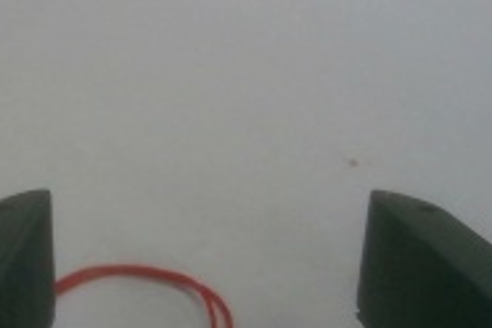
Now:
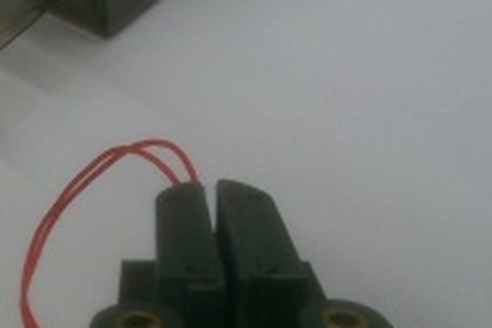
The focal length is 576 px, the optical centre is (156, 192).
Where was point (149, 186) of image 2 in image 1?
out of view
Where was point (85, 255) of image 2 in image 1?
out of view
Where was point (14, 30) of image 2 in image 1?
out of view
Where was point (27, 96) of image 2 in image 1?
out of view
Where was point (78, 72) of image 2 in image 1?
out of view
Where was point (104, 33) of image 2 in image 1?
out of view
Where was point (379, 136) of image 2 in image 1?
out of view
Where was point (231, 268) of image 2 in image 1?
on the gripper
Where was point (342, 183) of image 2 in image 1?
out of view
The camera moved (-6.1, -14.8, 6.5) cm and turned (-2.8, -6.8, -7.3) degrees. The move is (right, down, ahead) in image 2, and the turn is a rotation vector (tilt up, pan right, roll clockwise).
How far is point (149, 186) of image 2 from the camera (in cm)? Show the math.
Match in image 1: out of view, so can't triangulate
Depth ≈ 22.8 cm
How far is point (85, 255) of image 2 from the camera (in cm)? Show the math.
Match in image 1: out of view, so can't triangulate
Depth ≈ 21.1 cm
